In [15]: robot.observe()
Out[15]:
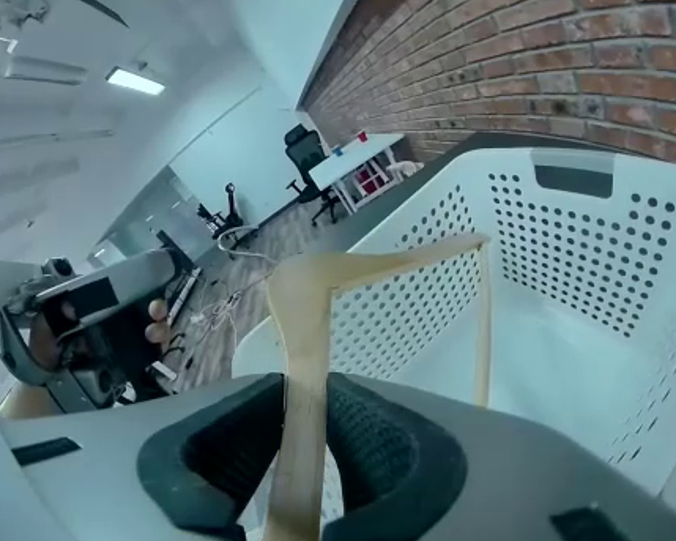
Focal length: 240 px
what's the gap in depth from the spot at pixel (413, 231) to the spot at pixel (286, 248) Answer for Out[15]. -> 9.3 feet farther.
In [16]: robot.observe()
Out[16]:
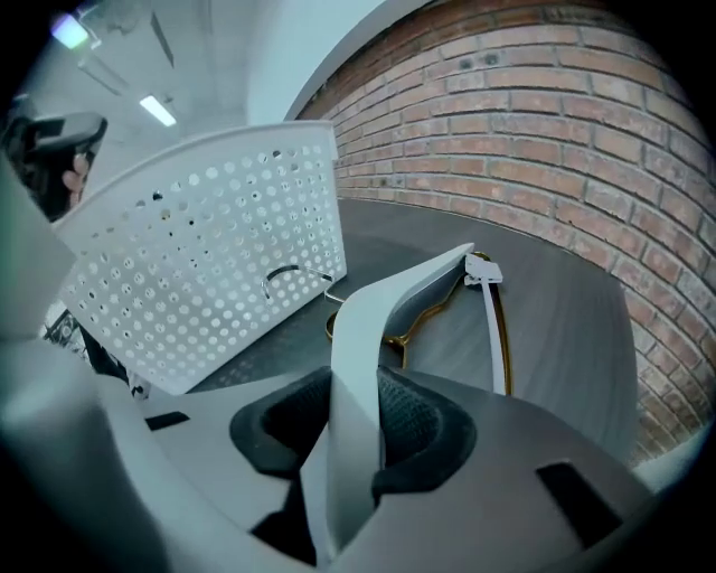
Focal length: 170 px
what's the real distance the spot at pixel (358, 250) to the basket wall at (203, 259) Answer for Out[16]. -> Just about 0.9 feet.
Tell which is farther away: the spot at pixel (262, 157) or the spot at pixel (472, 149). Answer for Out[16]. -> The spot at pixel (472, 149), it's more distant.
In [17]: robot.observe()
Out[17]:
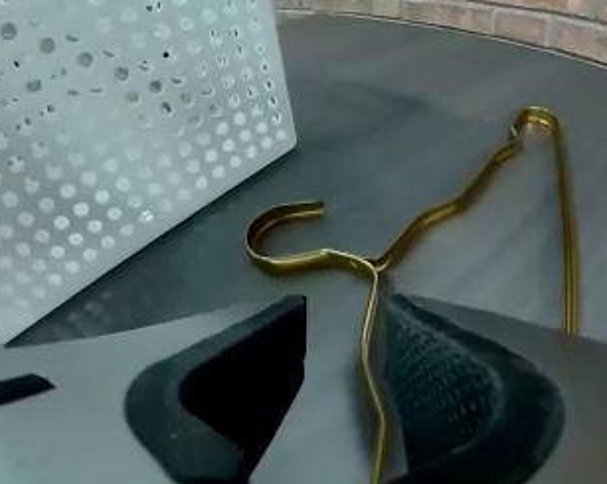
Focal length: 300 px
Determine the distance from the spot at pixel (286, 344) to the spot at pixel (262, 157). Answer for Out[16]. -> About 0.7 feet, straight-line.
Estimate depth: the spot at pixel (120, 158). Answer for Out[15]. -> The camera is 9.8 feet from the spot at pixel (120, 158).
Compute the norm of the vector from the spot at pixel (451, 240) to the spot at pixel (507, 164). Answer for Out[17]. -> It's about 0.3 feet.
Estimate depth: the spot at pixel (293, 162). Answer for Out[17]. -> Its depth is about 0.9 feet.
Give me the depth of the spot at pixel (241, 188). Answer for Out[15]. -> That's 13.0 feet.
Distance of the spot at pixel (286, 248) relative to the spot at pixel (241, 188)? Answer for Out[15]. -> Just about 6.0 feet.
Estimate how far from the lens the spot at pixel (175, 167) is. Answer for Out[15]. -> Looks like 11.3 feet.
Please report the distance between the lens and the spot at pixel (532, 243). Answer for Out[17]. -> Looks like 0.5 feet.
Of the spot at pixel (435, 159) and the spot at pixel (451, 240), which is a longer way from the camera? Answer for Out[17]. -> Looks like the spot at pixel (435, 159).
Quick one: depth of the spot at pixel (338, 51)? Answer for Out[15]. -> 3.9 feet from the camera.
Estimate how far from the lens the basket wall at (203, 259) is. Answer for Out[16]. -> Depth: 0.4 feet.
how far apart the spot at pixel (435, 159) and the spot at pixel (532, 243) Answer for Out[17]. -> roughly 0.3 feet
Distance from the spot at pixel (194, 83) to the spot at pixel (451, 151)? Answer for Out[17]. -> Close to 0.7 feet.
